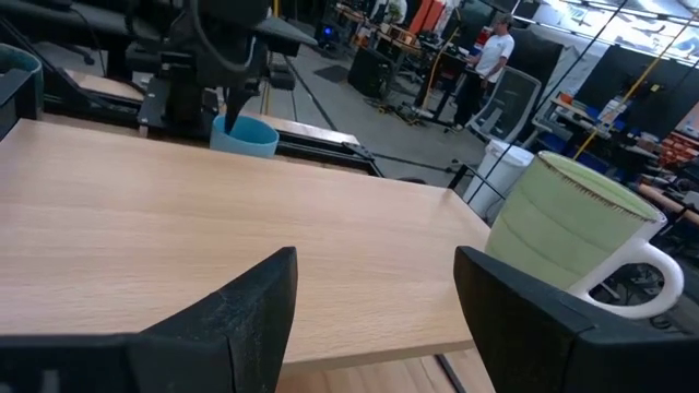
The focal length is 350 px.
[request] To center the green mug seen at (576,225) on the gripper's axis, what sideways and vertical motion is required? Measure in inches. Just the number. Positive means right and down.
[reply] (5.4, 1.6)
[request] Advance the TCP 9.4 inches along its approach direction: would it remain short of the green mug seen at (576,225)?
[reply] no
